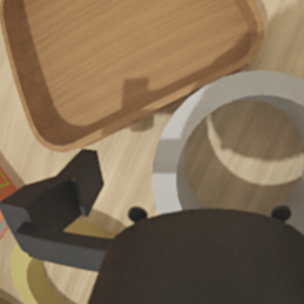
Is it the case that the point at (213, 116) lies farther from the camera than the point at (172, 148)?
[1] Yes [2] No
1
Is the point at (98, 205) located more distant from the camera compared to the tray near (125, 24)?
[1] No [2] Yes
2
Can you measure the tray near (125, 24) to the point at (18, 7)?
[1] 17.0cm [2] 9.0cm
2
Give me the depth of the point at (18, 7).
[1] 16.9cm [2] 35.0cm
1
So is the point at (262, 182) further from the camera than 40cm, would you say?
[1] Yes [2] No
2
